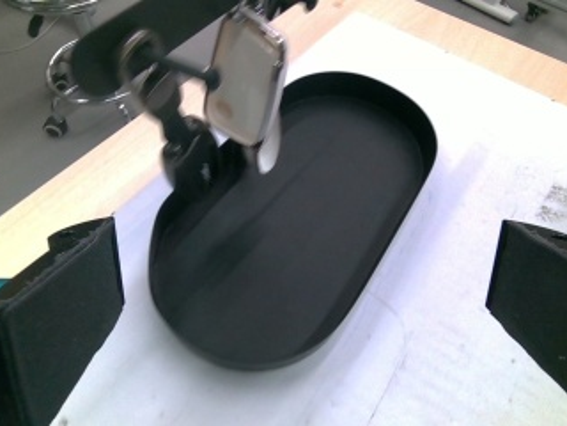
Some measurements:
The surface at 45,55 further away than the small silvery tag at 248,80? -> Yes.
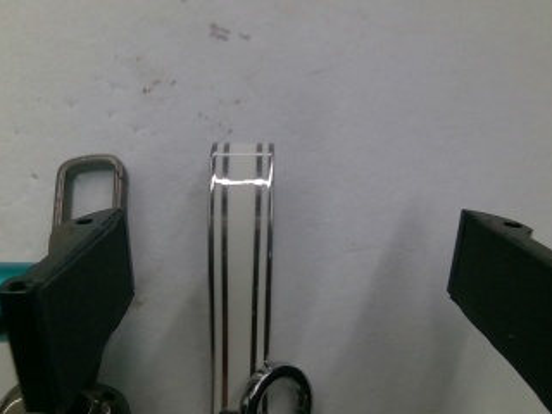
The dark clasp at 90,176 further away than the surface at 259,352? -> Yes.
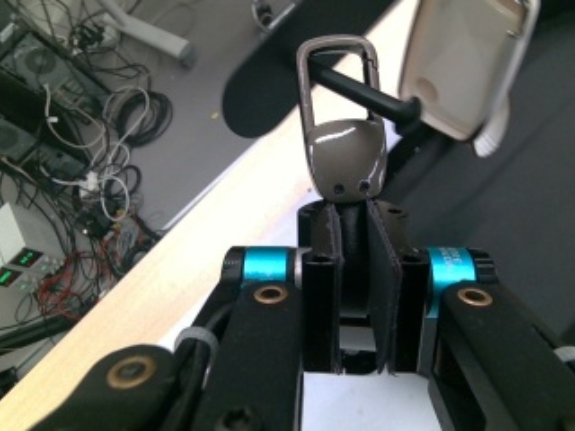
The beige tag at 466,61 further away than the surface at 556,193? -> No.
